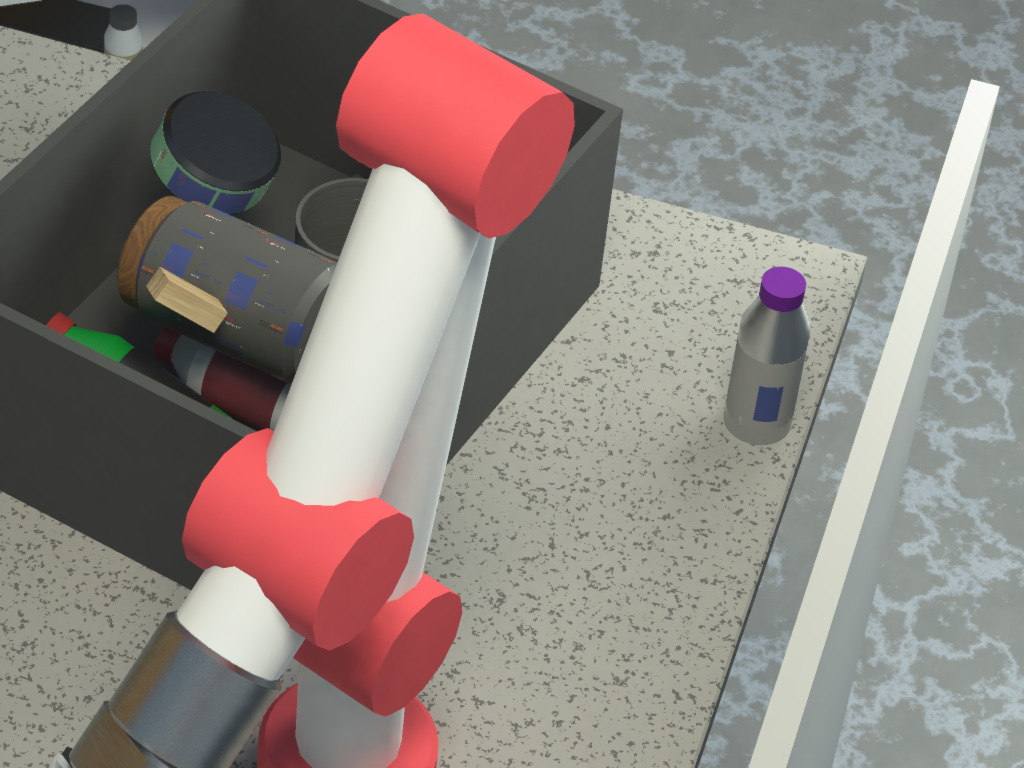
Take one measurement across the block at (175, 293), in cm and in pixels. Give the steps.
Physical span ~ 5.2 cm
Edge pixels: (151, 279), (221, 319)
Span in pixels = sqrt((221 - 151)**2 + (319 - 279)**2) = 81 px
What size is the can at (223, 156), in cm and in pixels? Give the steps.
Physical span ~ 8.4 cm
Edge pixels: (160, 122), (270, 182)
Span in pixels = sqrt((270 - 160)**2 + (182 - 122)**2) = 125 px
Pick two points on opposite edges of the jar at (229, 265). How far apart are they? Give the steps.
Physical span ~ 8.4 cm
Edge pixels: (196, 340), (248, 223)
Span in pixels = sqrt((248 - 196)**2 + (340 - 223)**2) = 128 px
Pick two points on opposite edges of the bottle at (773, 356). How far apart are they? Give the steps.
Physical span ~ 4.7 cm
Edge pixels: (735, 349), (803, 362)
Span in pixels = sqrt((803 - 735)**2 + (362 - 349)**2) = 69 px
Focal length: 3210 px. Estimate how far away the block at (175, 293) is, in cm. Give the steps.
Depth = focal length * physical span / span in pixels = 3210 * 5.2 / 81 = 206.1 cm
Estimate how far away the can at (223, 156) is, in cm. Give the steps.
Depth = focal length * physical span / span in pixels = 3210 * 8.4 / 125 = 215.7 cm
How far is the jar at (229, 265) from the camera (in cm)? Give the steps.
Depth = focal length * physical span / span in pixels = 3210 * 8.4 / 128 = 210.7 cm
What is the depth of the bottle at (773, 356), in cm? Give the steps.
Depth = focal length * physical span / span in pixels = 3210 * 4.7 / 69 = 218.7 cm
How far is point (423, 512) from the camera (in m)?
1.81
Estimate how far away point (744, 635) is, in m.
3.14
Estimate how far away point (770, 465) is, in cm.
220.7
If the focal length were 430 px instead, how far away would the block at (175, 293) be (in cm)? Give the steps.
Depth = focal length * physical span / span in pixels = 430 * 5.2 / 81 = 27.6 cm
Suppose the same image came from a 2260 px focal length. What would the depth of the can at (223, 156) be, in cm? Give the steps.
Depth = focal length * physical span / span in pixels = 2260 * 8.4 / 125 = 151.9 cm
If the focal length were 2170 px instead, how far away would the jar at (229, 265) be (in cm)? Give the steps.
Depth = focal length * physical span / span in pixels = 2170 * 8.4 / 128 = 142.4 cm
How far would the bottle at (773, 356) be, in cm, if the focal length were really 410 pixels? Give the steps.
Depth = focal length * physical span / span in pixels = 410 * 4.7 / 69 = 27.9 cm
